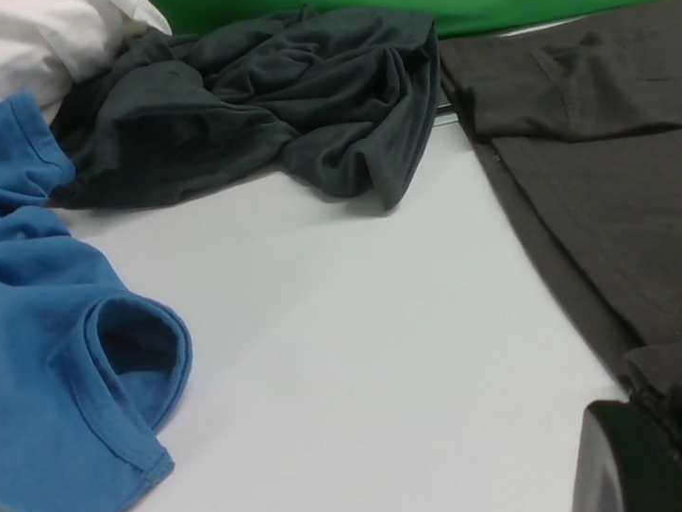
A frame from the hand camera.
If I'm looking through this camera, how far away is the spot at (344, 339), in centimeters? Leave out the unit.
38.2
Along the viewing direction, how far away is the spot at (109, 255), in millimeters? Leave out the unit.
475
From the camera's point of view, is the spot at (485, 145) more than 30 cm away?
Yes.
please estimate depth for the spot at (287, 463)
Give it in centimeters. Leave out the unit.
32.8
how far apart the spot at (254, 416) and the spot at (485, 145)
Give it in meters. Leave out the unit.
0.240
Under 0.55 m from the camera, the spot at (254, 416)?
Yes.
